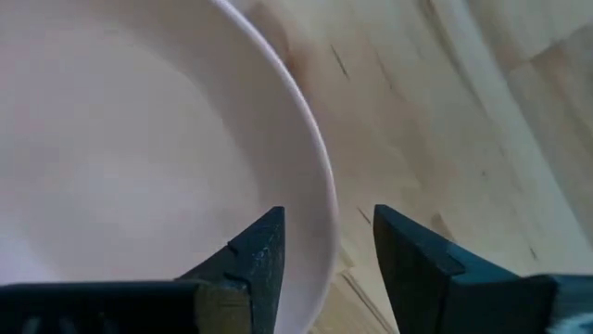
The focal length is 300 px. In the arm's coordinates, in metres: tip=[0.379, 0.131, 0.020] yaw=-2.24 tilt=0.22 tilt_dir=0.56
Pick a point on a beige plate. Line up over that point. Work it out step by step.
Beige plate: pixel (161, 142)
Where the gripper would land: (337, 196)
Error right in the image ≈ -0.080 m
Error up in the image ≈ 0.021 m
Image right, in the arm's axes = (cos(yaw), sin(yaw)) = (cos(-2.24), sin(-2.24)) = (-0.620, -0.784)
Image up, in the arm's axes = (-sin(yaw), cos(yaw)) = (0.784, -0.620)
Move = error right × image right + error up × image up = -0.080 × (-0.620, -0.784) + 0.021 × (0.784, -0.620) = (0.066, 0.050) m
Goal = tip + move = (0.379, 0.131) + (0.066, 0.050) = (0.445, 0.181) m
Distance to move = √(0.066² + 0.050²) = 0.083 m
Lined up before moving (within 0.02 m)? 0.083 ≥ 0.02, so no
